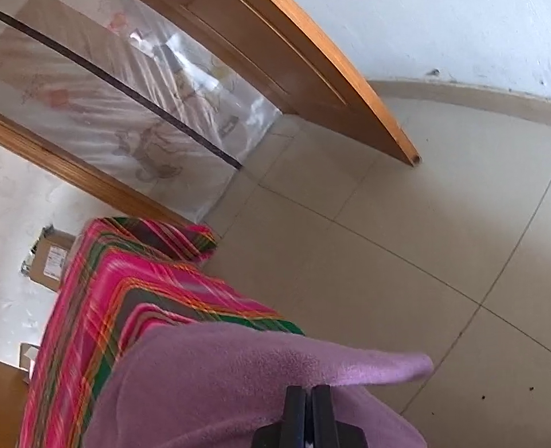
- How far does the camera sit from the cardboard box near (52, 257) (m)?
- 1.216 metres
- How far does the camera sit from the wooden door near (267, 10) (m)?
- 0.778 metres
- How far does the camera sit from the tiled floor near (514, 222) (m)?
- 0.739 metres
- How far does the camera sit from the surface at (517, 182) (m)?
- 0.779 metres
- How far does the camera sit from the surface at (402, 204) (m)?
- 1.026 metres
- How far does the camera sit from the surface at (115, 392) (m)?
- 0.174 metres
